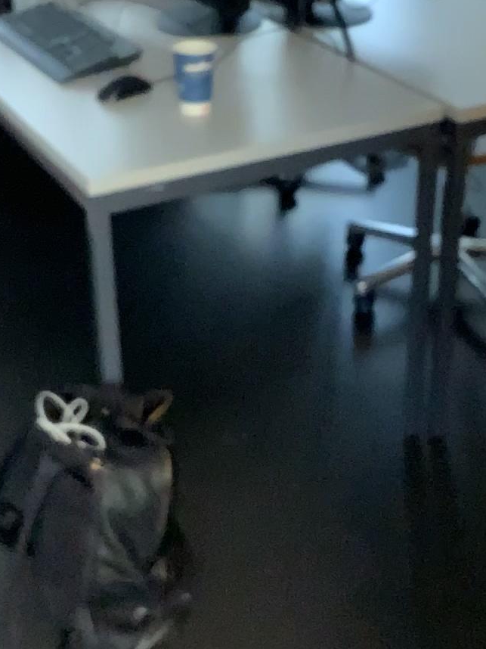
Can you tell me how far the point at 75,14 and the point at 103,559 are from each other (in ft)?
4.39

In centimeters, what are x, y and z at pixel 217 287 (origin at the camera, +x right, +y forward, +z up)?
(-7, 318, 10)

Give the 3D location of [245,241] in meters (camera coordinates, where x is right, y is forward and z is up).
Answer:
(0.01, 3.41, 0.23)

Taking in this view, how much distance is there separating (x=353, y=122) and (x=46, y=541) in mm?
918

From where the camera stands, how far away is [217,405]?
8.88 feet

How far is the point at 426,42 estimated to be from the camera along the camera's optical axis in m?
2.58

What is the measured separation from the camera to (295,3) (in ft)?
8.69

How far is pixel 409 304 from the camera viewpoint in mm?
2519

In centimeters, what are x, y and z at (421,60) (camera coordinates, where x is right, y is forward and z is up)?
(37, 252, 55)

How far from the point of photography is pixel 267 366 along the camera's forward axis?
2.84 metres

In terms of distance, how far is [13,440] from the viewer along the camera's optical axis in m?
2.13

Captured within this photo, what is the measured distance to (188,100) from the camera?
7.48 ft

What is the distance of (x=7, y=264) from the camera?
10.9ft

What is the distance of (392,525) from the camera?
7.70 feet
